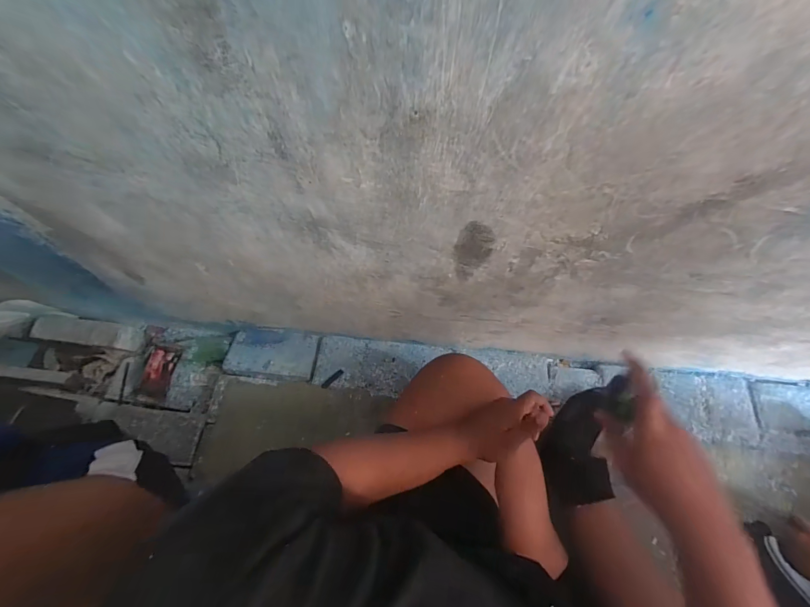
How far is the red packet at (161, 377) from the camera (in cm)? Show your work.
Opposite edges: (167, 346), (148, 399)
Physical size: about 13.6 cm
Size in pixels = sqrt((167 - 148)^2 + (399 - 346)^2) = 56 px
Focal length: about 350 px
Depth = focal length * physical size / size in pixels = 350 * 13.6 / 56 = 85.0 cm
